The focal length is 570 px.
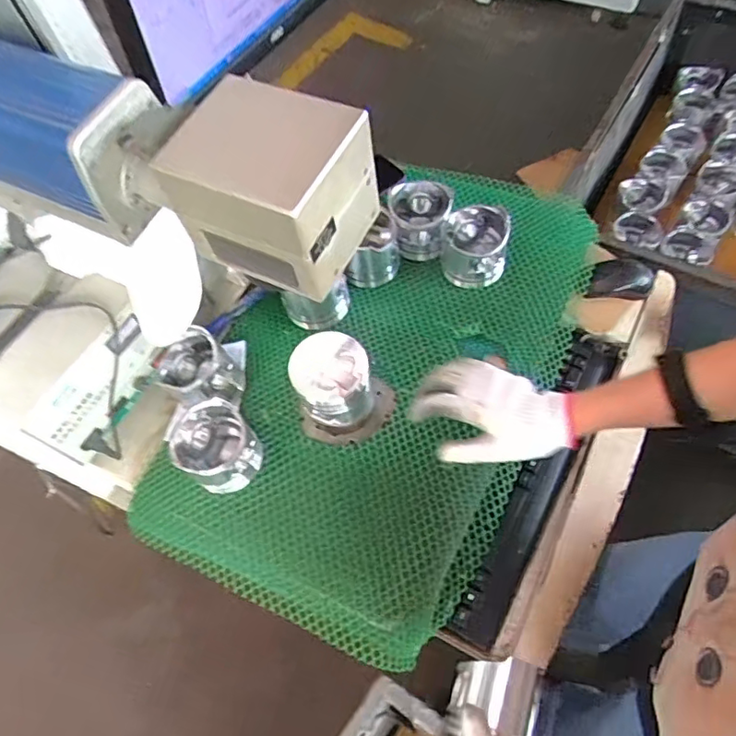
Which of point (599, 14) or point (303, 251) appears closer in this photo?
point (303, 251)

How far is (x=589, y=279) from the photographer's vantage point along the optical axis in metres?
0.822

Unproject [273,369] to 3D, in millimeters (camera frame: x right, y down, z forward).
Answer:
(-129, 2, 784)

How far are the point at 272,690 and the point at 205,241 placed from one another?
3.886 ft

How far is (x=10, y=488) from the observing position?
4.630 feet

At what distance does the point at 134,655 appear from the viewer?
133.5 cm

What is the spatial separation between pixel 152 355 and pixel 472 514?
0.469 meters

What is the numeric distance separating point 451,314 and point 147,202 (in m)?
0.446

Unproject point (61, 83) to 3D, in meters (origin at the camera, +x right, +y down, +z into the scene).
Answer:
(-0.235, -0.218, 0.440)

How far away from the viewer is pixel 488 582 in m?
0.705

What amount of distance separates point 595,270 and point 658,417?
1.228ft

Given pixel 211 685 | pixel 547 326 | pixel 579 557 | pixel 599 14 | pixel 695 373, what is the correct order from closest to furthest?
pixel 695 373 < pixel 579 557 < pixel 547 326 < pixel 211 685 < pixel 599 14

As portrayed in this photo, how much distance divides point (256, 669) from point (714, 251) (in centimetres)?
129.2

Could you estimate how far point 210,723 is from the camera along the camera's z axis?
4.160 ft

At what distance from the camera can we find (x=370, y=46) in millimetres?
2378

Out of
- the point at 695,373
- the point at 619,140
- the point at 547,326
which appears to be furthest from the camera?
the point at 619,140

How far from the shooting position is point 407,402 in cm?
73.2

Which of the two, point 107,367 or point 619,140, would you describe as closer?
point 107,367

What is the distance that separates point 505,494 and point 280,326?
1.236ft

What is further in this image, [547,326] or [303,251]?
[547,326]

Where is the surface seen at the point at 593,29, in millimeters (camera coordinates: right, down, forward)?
(819, -1230, 2085)

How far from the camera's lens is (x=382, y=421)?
0.735 m

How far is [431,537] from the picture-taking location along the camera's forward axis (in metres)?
0.658
